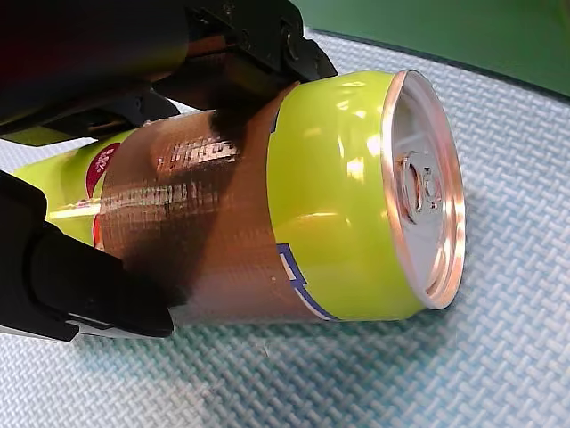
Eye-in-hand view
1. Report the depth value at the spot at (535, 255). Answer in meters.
0.129 m
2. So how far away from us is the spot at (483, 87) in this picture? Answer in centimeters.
16.8 cm
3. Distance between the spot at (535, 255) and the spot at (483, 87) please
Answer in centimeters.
6.5 cm
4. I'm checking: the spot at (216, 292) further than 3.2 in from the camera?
Yes
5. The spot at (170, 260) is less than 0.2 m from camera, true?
Yes
